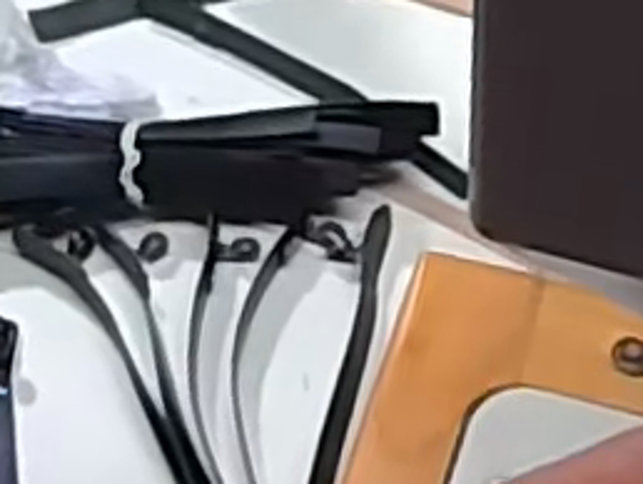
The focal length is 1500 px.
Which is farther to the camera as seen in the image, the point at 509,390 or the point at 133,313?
the point at 133,313

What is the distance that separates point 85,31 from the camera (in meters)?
0.669

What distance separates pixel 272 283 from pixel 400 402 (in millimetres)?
82

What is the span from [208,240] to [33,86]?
4.62 inches

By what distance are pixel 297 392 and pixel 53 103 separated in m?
0.174

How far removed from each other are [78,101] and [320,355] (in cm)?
16.3

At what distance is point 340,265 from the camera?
58.1 centimetres

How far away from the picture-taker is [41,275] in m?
0.581

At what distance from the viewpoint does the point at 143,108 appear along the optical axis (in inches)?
24.87

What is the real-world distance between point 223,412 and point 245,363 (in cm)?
2.3

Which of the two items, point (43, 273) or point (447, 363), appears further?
point (43, 273)

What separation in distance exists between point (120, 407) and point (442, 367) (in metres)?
0.118

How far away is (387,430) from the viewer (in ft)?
1.680

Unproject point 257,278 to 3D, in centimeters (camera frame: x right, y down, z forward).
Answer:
(-2.4, 1.4, 57.5)

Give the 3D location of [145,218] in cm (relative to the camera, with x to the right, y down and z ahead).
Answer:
(-6.9, -0.9, 58.8)

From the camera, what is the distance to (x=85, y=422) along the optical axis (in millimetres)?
538

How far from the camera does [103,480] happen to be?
522 mm

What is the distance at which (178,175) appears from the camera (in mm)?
586

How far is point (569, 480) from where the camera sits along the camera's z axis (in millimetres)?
314

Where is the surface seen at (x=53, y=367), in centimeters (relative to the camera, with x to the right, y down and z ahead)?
(-10.0, 4.7, 55.4)
